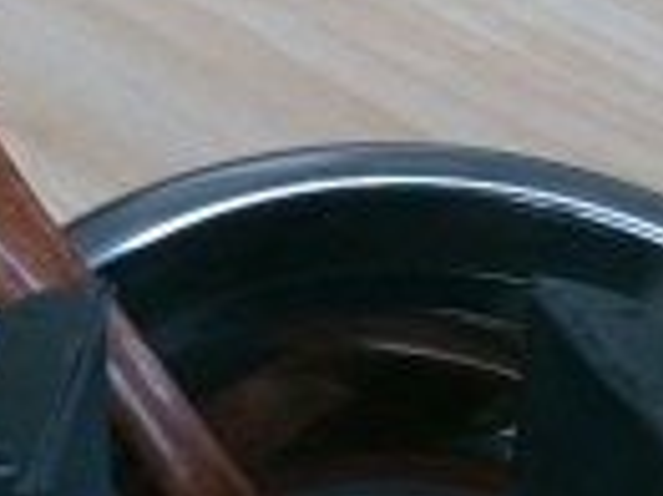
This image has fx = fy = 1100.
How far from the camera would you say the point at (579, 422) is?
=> Maybe 90 millimetres.
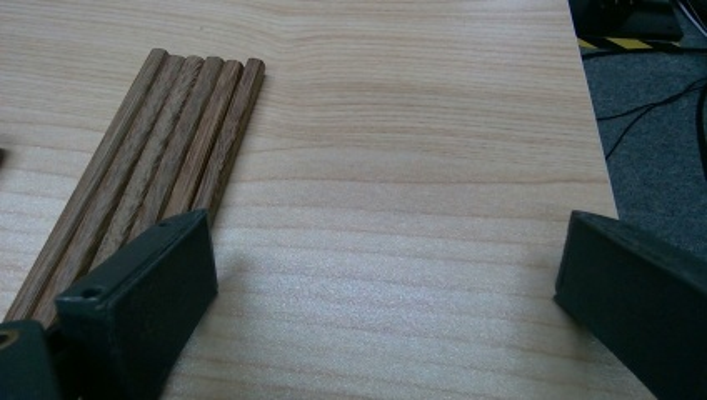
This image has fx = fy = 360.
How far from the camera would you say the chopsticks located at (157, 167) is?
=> Maybe 107 millimetres.
